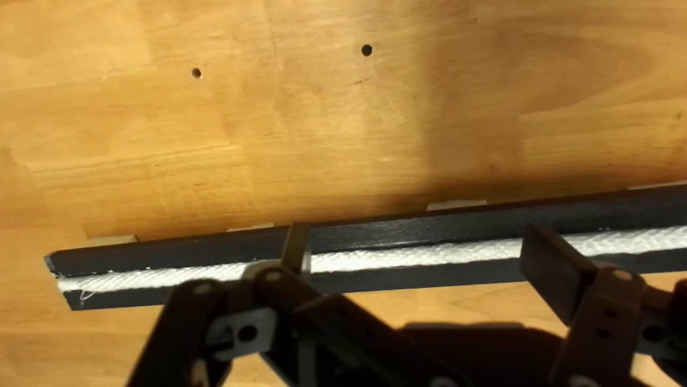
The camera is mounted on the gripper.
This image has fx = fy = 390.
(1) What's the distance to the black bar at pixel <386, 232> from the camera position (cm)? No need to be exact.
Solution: 33 centimeters
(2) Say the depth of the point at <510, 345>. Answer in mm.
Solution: 90 millimeters
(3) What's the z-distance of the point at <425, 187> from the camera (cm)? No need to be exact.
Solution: 37 centimeters
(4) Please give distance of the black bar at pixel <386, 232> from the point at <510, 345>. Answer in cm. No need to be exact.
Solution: 24 centimeters
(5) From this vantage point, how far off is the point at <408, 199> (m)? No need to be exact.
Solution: 0.38 meters
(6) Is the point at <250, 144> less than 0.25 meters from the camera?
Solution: no
